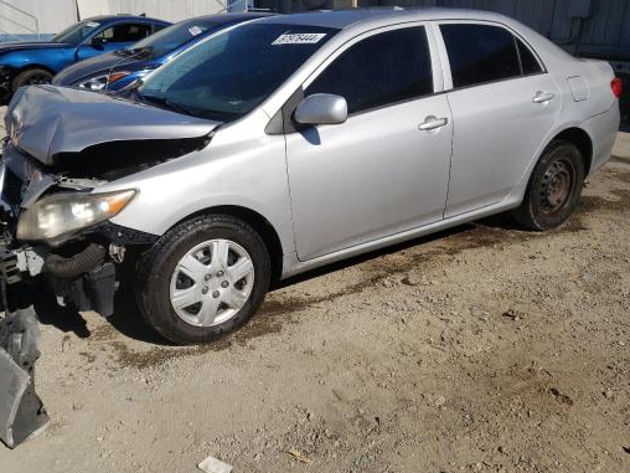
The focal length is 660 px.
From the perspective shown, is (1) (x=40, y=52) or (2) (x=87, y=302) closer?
(2) (x=87, y=302)

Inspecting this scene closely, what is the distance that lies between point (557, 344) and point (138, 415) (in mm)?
2229

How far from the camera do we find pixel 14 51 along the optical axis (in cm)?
1030

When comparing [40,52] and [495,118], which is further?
[40,52]

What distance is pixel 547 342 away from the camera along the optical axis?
11.9ft

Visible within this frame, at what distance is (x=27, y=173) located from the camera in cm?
337

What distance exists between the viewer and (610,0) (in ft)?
40.0

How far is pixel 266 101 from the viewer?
138 inches

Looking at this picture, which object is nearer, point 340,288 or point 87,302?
point 87,302

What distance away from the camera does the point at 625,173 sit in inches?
288

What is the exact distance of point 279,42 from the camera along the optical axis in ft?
13.2

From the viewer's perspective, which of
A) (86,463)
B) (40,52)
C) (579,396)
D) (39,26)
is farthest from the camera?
(39,26)

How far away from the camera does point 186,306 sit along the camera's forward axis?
3.34 metres

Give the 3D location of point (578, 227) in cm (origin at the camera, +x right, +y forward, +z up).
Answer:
(213, 541, 7)

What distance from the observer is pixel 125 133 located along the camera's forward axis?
3.18m

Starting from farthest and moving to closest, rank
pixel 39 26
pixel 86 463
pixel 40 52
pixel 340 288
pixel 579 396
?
pixel 39 26
pixel 40 52
pixel 340 288
pixel 579 396
pixel 86 463

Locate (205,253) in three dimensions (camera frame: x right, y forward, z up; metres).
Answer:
(-0.56, 3.33, -0.09)

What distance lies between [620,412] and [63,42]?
10498mm

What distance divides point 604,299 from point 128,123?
303 cm

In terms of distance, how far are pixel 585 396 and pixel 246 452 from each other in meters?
1.63

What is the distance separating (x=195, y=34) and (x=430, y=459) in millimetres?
6955

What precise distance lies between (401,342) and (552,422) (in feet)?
2.97

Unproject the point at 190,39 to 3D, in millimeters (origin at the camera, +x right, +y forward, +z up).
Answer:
(-1587, 8301, 2509)
